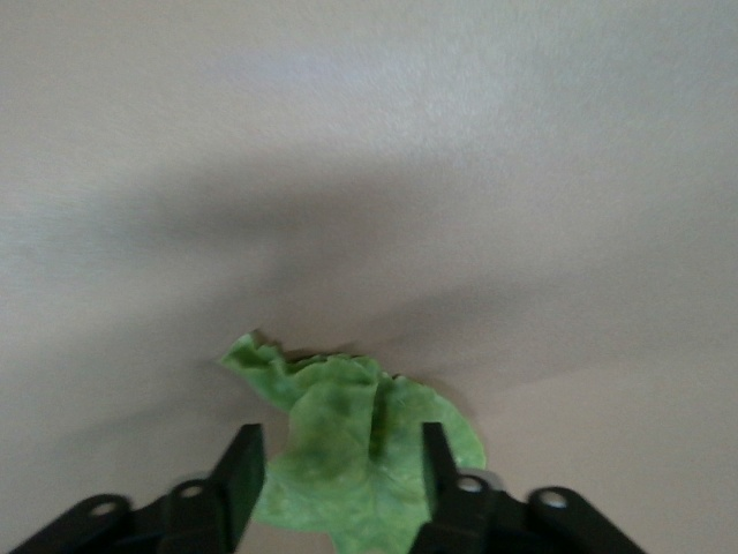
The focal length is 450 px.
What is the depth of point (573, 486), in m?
0.198
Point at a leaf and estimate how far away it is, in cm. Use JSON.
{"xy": [344, 479], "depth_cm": 15.5}
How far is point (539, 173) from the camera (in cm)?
16.3
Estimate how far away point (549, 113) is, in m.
0.157
